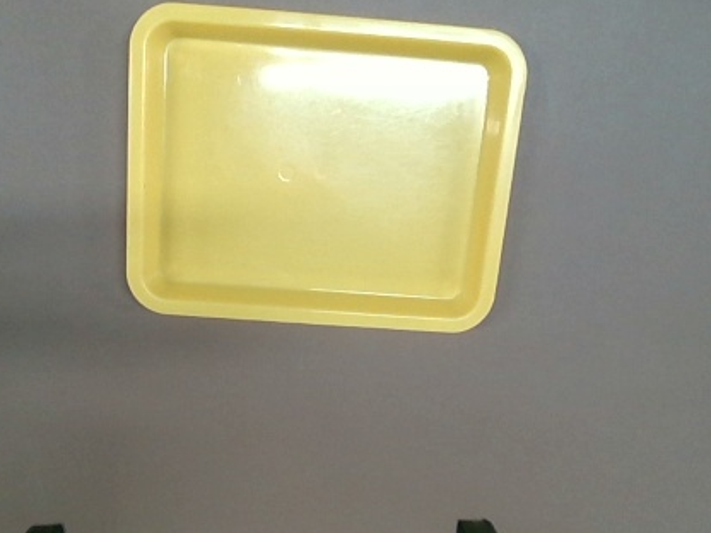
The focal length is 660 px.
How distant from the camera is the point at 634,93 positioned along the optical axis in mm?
609

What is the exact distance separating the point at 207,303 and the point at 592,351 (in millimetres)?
372

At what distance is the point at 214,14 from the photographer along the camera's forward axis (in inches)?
21.29

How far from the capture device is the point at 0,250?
587 millimetres

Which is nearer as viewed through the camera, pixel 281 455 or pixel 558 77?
pixel 558 77

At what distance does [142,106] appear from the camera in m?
0.551

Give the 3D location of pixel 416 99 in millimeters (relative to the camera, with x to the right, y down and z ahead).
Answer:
(52, -146, 595)

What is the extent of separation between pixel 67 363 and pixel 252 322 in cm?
18.3

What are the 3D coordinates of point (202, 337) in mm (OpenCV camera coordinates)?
(-146, 68, 620)

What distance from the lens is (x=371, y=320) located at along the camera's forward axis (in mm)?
604

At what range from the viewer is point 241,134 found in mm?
586

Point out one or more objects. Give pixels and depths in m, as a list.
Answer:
- yellow tray [320, 21]: 0.556 m

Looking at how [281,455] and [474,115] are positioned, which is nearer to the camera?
[474,115]

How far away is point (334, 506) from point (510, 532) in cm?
18.7

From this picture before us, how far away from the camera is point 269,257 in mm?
611

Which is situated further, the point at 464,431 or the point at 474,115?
the point at 464,431

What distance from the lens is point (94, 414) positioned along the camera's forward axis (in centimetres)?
62.6

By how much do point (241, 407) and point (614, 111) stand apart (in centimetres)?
43.9
